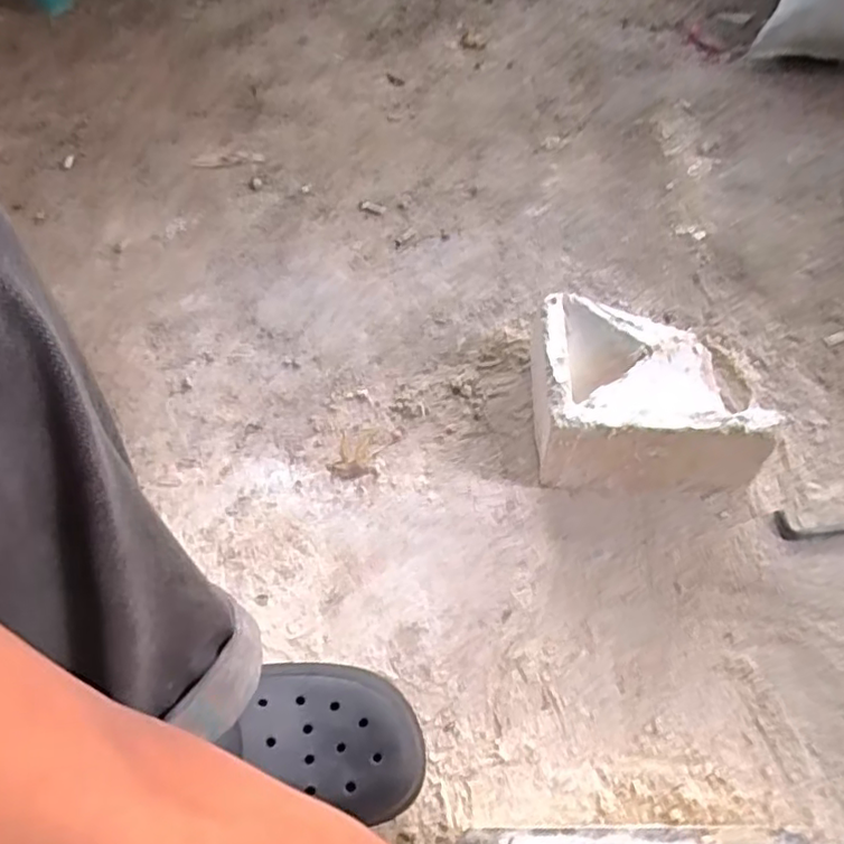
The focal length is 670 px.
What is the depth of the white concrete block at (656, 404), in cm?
66.0
